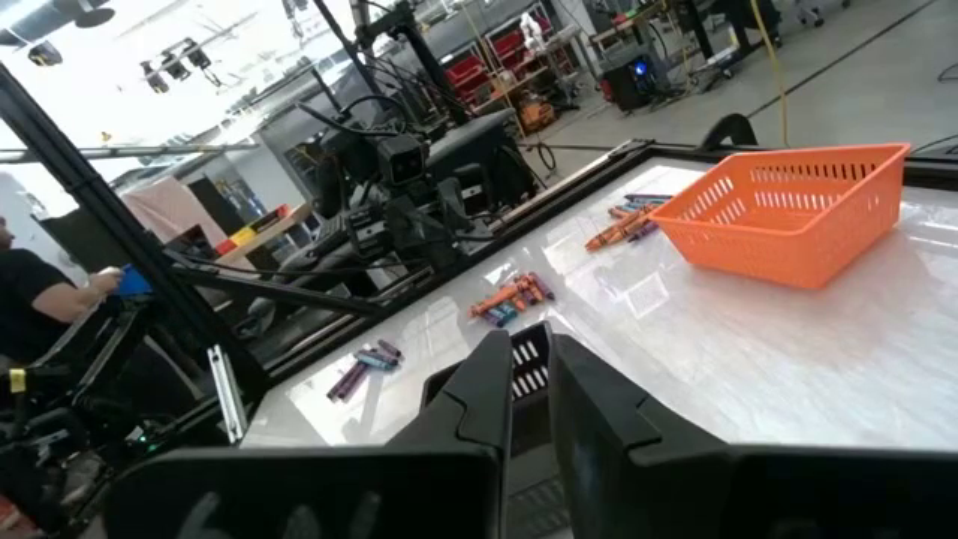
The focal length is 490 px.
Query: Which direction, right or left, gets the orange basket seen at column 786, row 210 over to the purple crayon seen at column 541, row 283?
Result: left
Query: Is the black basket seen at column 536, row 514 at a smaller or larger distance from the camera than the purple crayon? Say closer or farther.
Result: closer
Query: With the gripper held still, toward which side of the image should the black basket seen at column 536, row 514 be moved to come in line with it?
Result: left
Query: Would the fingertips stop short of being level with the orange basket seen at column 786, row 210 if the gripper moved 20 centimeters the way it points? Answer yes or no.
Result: yes
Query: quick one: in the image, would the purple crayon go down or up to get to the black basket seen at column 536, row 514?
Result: down
